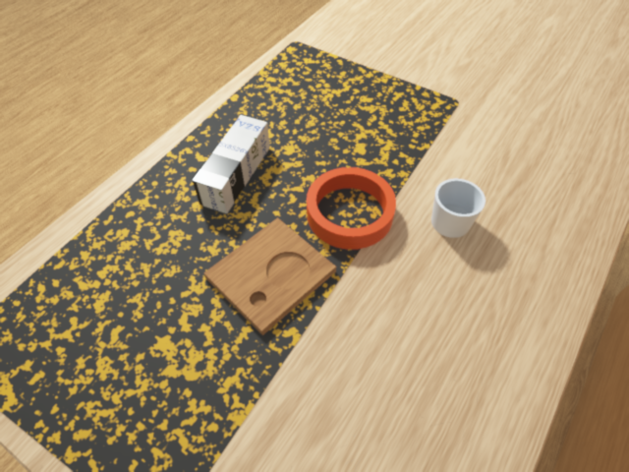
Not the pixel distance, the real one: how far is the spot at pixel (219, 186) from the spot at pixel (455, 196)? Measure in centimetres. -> 25.5 centimetres
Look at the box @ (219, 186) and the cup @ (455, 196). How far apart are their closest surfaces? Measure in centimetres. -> 20.8 centimetres
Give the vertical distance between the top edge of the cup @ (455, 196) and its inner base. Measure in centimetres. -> 3.5 centimetres
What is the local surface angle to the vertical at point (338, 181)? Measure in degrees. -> 1 deg
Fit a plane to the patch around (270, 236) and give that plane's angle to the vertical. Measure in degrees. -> 90 deg
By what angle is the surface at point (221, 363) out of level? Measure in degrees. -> 0 deg
